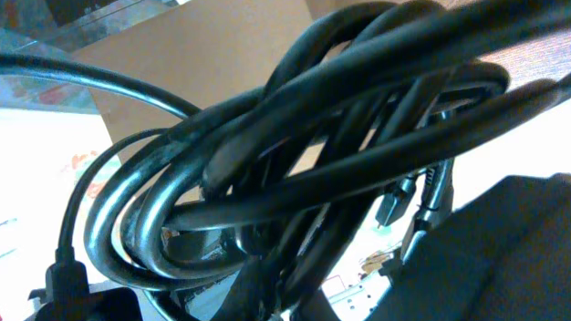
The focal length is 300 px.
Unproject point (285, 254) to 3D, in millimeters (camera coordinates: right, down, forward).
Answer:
(0, 30, 93)

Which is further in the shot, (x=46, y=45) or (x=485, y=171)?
(x=46, y=45)

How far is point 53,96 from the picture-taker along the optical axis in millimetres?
2626

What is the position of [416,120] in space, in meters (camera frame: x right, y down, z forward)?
(0.033, -0.010, 0.075)

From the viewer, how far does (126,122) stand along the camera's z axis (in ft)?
3.197

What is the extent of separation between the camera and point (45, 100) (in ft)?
8.632

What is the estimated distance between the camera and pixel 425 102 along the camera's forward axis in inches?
2.90

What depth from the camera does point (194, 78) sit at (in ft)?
3.086

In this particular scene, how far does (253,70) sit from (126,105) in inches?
17.14

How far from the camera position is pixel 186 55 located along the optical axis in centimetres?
93.1

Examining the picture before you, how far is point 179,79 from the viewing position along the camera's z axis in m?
0.943

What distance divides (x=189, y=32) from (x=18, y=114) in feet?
8.773

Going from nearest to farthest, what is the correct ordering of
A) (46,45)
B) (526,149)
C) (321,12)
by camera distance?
(526,149) < (321,12) < (46,45)

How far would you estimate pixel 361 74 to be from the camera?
6.6 centimetres

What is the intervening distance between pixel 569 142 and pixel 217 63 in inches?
34.00

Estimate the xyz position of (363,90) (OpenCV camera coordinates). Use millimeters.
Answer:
(18, -16, 67)

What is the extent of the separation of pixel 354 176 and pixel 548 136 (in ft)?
1.059

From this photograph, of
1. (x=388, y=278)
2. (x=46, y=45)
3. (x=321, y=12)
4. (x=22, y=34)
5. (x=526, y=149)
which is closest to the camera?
(x=526, y=149)

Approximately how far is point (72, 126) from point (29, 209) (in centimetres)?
88.0

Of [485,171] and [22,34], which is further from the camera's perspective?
[22,34]

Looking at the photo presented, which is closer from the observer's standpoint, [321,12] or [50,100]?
[321,12]

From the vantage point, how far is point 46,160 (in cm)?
267.6
